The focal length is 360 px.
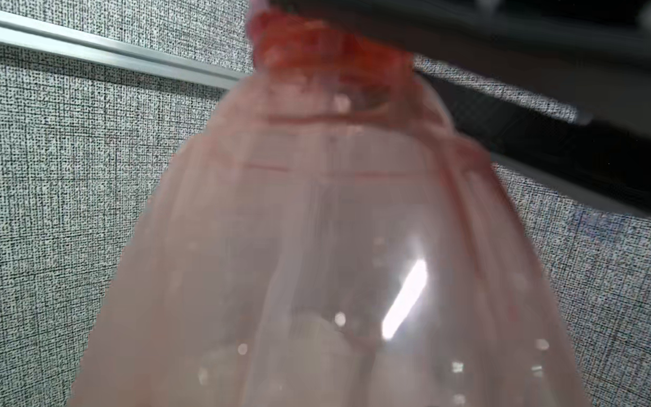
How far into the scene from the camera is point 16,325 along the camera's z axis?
39.7 centimetres

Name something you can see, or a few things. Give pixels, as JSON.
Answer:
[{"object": "bottle", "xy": [339, 283]}]

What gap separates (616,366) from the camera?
23.24 inches

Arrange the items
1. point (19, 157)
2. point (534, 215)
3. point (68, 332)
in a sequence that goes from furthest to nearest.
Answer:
1. point (534, 215)
2. point (68, 332)
3. point (19, 157)

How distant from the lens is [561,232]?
628 mm

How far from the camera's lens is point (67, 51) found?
1.236ft

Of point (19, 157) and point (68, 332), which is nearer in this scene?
point (19, 157)

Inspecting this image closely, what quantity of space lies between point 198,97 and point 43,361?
1.389 ft

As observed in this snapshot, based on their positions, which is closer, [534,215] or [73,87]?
[73,87]

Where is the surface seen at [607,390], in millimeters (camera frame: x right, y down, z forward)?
(430, 273, 597)

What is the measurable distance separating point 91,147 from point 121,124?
1.95 inches

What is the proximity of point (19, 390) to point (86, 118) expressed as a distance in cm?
35.0

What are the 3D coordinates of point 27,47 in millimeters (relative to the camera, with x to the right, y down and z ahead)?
(-319, -156, 345)

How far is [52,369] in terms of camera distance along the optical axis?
44.0 centimetres

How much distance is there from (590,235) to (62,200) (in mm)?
771

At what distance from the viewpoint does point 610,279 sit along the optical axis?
0.593 metres

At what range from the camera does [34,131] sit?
15.00 inches

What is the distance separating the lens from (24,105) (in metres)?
0.368
